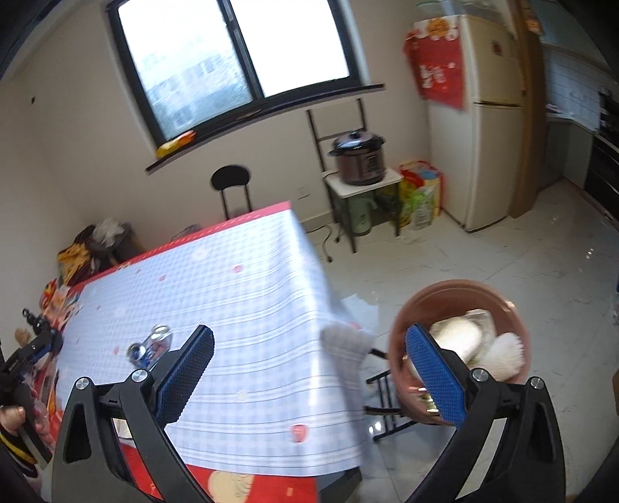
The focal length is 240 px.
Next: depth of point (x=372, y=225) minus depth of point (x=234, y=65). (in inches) ~23.0in
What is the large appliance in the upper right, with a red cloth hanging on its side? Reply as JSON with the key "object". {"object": "refrigerator"}
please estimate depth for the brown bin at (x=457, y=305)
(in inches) ~15.3in
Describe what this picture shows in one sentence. A room with a table covered by a checked cloth with cans on it, a reddish-brown basin to its right, and a cooker, a fridge and a window in the background, with black gripper jaws at the bottom of the view.
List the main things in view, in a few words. Covered table, cans, basin, black chair, electric cooker, fridge, window, gripper jaws
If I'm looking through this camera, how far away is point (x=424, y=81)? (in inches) ~41.1in
